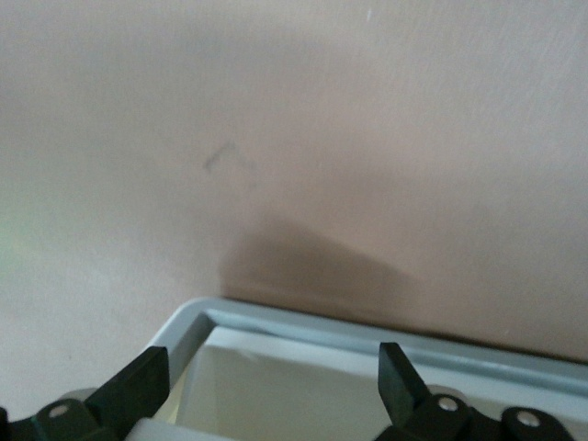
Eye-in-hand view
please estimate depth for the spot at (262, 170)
approx. 16.2 cm
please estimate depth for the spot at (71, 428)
approx. 9.4 cm
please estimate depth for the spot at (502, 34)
approx. 12.1 cm
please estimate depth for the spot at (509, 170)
approx. 13.8 cm
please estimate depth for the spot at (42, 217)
approx. 20.6 cm
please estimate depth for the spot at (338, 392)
approx. 16.9 cm
